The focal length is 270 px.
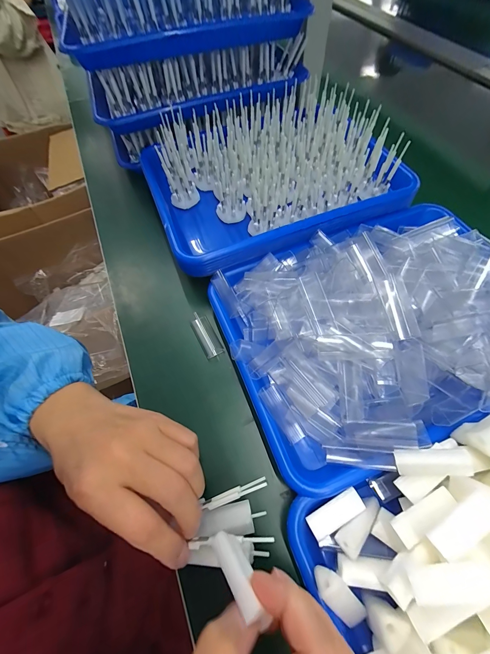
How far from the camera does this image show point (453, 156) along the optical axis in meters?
1.131

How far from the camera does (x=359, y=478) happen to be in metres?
0.219

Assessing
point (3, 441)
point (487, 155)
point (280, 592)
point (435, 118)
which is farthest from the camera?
point (435, 118)

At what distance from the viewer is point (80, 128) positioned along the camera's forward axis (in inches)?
26.51

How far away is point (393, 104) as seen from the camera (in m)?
1.222

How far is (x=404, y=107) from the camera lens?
119.7 centimetres

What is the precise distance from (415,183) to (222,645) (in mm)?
464

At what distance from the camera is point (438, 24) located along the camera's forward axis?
1.000 m

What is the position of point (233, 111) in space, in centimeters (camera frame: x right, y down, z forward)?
(-1.5, -29.9, 38.0)

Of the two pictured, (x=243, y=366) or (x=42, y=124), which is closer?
(x=243, y=366)

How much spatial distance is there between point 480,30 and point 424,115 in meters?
0.268

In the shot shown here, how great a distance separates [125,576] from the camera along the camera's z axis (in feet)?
0.979

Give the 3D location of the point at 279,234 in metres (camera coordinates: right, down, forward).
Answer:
(0.042, -0.110, 0.326)

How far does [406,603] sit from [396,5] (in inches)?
68.70

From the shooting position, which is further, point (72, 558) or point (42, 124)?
point (42, 124)

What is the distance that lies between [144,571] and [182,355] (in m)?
0.647

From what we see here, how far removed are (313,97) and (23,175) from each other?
1.074 meters

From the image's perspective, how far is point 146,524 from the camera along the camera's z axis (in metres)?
0.164

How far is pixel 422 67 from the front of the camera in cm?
107.5

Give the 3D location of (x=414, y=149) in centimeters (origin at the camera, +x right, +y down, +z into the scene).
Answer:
(78.1, -81.6, 125.9)

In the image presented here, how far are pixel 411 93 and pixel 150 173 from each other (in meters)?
1.347

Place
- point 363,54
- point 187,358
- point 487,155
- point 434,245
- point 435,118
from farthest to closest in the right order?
point 363,54, point 435,118, point 487,155, point 187,358, point 434,245

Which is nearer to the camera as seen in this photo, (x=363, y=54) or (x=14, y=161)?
(x=14, y=161)
